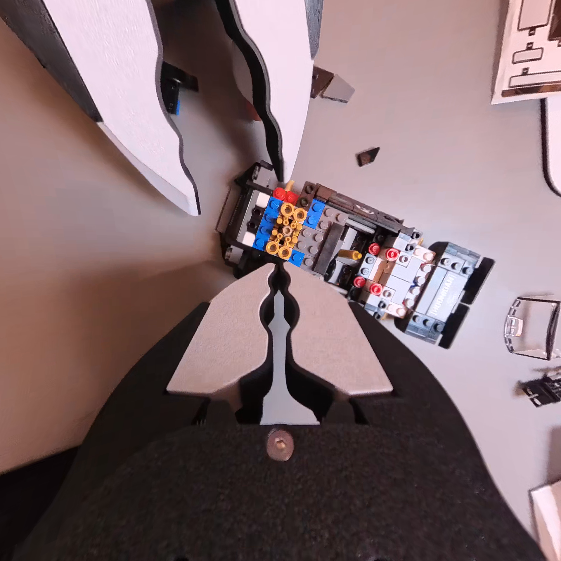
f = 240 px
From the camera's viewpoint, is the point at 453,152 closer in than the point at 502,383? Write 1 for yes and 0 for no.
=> 1
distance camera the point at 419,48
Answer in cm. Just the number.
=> 15.2
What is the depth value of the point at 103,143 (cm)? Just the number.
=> 14.9
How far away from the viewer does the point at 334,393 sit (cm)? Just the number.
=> 6.4
